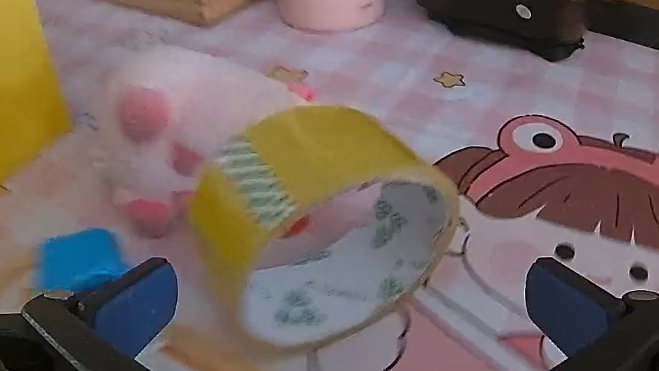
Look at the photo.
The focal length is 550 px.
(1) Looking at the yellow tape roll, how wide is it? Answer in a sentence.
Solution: My estimate is 7.4 cm.
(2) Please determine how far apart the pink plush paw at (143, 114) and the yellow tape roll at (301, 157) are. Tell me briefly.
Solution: approx 7.9 cm
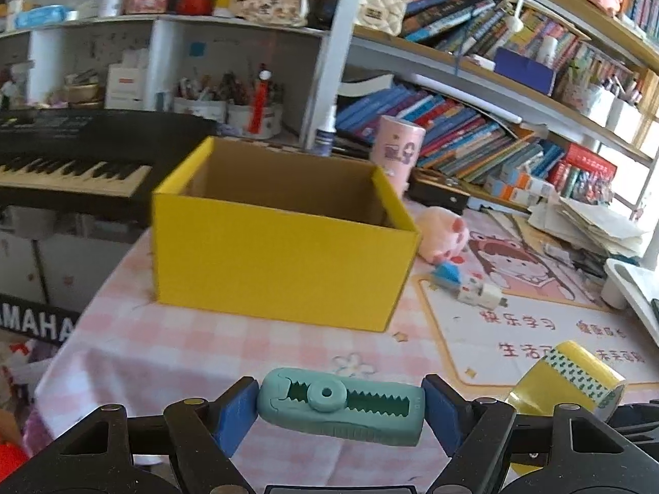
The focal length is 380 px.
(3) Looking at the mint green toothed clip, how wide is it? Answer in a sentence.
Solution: My estimate is 2.0 cm.
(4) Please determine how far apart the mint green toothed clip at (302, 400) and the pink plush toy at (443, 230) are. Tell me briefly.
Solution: approx 44.9 cm
